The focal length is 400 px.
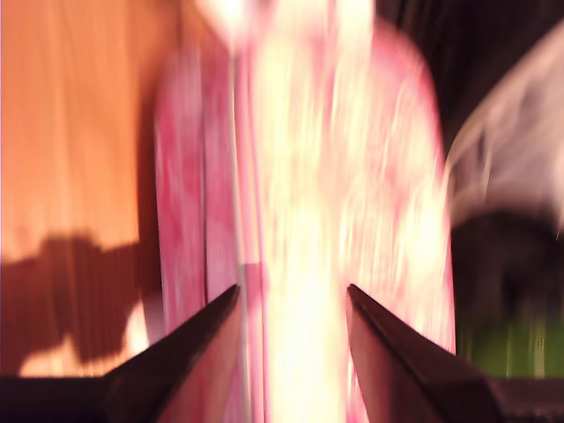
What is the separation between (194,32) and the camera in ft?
0.842

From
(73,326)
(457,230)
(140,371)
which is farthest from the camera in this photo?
(457,230)

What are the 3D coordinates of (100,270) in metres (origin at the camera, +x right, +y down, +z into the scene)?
(-0.098, 0.030, 0.209)

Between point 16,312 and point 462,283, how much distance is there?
39.1 cm

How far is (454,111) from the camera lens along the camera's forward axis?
0.465 m

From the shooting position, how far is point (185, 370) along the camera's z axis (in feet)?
0.265

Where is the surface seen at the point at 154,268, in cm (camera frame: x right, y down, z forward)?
(-7.6, 3.1, 22.9)

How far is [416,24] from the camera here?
1.428ft

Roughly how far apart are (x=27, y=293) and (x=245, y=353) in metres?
0.107

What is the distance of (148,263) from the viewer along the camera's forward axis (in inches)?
8.94

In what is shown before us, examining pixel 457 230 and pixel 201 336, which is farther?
pixel 457 230

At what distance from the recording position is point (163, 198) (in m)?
0.209

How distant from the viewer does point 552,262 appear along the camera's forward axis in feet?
1.412

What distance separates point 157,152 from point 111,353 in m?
0.109

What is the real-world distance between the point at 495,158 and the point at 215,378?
44.8 centimetres

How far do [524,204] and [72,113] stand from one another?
0.440 m

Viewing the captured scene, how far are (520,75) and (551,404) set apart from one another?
0.469 m

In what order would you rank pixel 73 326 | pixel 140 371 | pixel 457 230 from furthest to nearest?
pixel 457 230, pixel 73 326, pixel 140 371

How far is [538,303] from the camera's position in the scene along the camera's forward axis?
430mm

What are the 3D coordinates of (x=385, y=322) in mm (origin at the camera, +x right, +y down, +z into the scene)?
(25, 28, 102)

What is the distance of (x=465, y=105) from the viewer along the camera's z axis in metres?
0.458

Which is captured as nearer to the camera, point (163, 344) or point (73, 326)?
point (163, 344)

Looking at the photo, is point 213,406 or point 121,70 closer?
point 213,406
